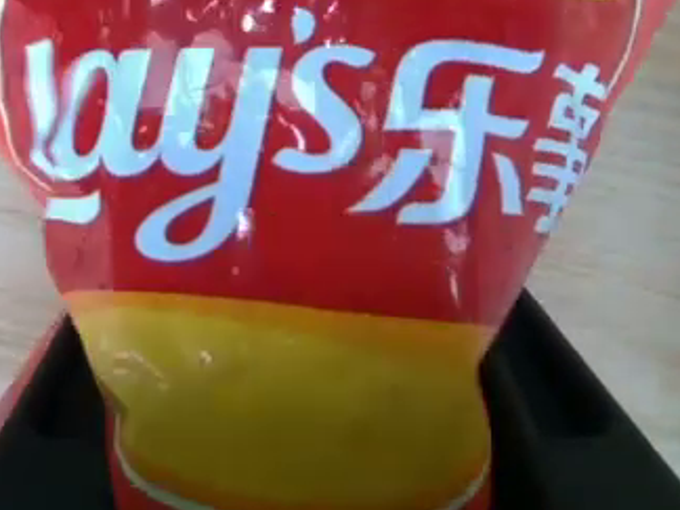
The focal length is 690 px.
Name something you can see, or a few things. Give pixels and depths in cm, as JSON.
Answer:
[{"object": "chips bag", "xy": [290, 196], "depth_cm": 6.2}]

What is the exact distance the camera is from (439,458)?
7.2 cm

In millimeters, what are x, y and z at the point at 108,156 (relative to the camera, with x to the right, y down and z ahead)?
(-22, -9, 62)

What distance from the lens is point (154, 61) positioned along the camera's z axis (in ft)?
0.20

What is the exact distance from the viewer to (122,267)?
0.06m

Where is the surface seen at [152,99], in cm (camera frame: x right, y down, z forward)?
(-1.7, -1.4, 6.1)

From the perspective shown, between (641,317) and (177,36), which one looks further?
(641,317)

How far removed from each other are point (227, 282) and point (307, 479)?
0.86 inches

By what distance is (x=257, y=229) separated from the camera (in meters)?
0.06

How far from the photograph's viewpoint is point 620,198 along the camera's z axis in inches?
8.75

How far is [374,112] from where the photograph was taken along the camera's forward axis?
0.207ft

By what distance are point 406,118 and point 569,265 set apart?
0.17 metres

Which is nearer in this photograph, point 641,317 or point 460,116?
point 460,116

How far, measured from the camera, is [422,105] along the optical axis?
64 mm

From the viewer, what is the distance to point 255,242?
0.06 metres
